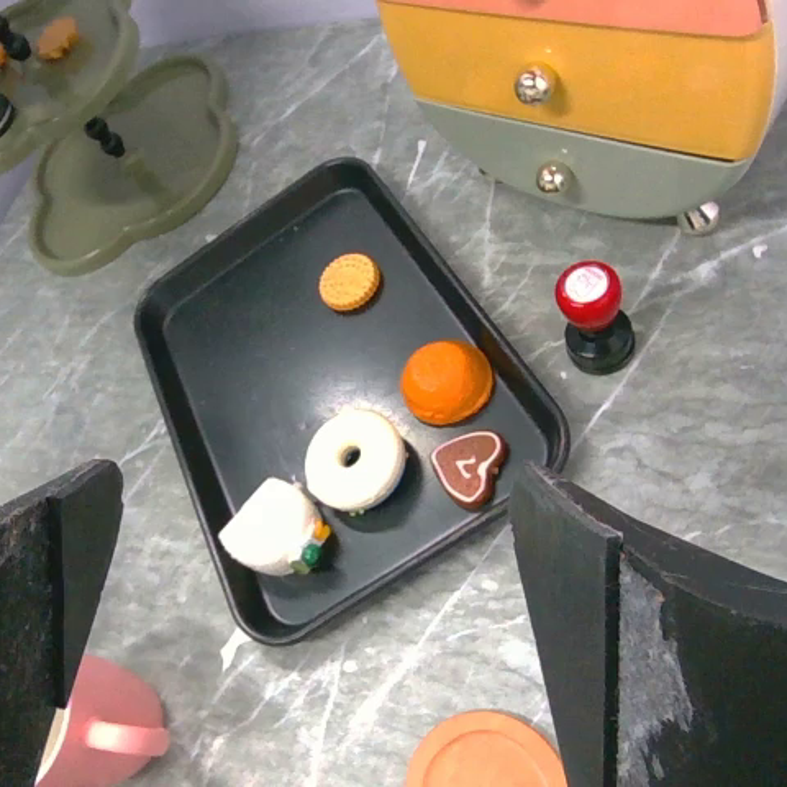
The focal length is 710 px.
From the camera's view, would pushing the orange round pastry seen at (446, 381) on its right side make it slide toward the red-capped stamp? No
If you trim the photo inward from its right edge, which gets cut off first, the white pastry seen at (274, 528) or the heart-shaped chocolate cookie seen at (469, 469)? The heart-shaped chocolate cookie
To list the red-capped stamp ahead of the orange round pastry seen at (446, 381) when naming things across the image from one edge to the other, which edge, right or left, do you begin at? Right
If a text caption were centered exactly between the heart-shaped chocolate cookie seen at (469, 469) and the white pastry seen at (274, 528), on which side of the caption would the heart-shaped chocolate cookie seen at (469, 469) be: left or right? Right
